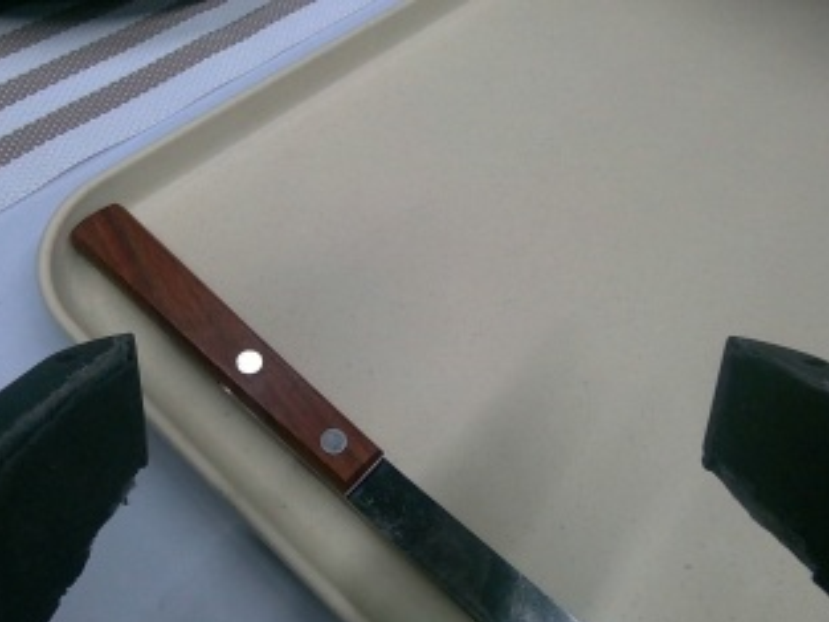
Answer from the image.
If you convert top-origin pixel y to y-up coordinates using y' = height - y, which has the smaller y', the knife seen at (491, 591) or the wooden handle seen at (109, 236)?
the knife

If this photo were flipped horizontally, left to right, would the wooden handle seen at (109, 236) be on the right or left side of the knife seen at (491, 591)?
right

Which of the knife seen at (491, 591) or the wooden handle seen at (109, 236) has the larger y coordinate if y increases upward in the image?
the wooden handle

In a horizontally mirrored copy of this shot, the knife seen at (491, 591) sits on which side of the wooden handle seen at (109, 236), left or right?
left

